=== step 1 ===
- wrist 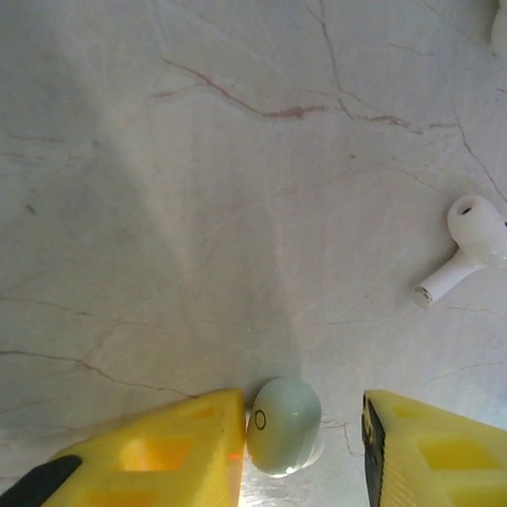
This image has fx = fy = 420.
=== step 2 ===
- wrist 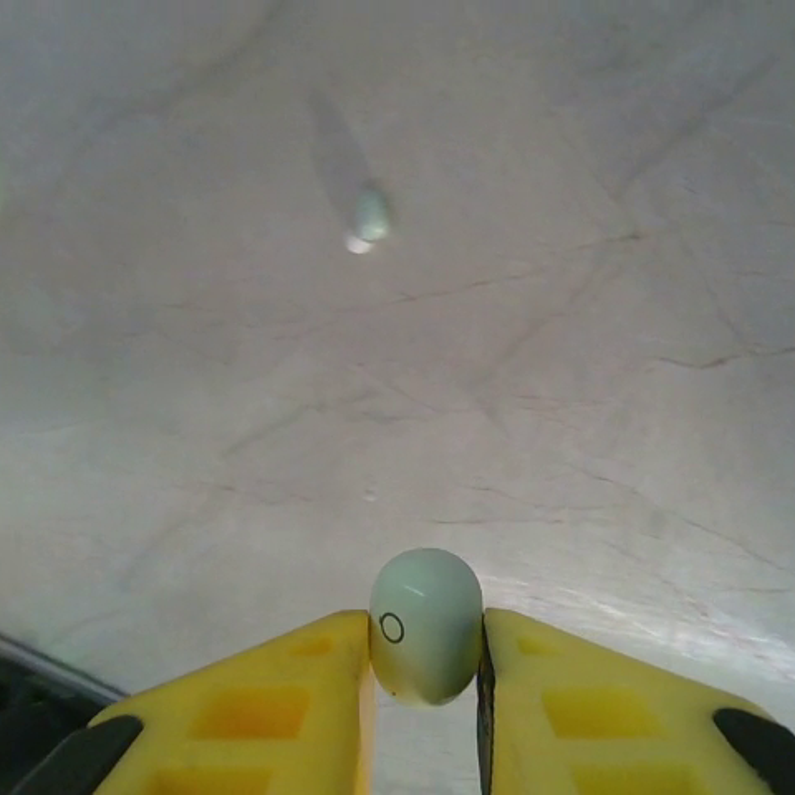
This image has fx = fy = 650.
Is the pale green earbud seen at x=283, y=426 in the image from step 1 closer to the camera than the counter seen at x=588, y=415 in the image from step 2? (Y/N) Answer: Y
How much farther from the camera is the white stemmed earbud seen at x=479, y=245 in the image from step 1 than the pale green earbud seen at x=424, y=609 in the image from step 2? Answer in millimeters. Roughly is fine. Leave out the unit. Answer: 21
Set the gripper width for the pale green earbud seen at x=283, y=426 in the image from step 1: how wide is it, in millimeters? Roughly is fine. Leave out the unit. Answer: 16
